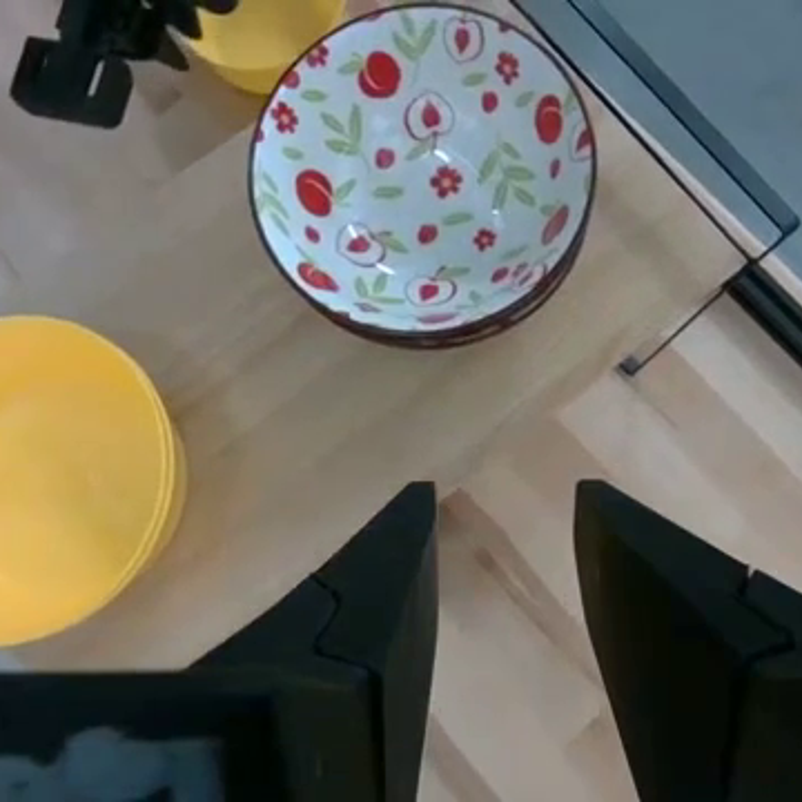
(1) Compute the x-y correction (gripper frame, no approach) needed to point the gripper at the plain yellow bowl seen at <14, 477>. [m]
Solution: 0.190 metres left; 0.078 metres down.
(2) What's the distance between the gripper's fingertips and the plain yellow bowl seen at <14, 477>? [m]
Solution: Roughly 0.265 metres.
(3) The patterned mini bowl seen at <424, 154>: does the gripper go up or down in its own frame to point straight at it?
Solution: Up.
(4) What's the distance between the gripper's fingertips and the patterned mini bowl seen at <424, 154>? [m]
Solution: Roughly 0.219 metres.
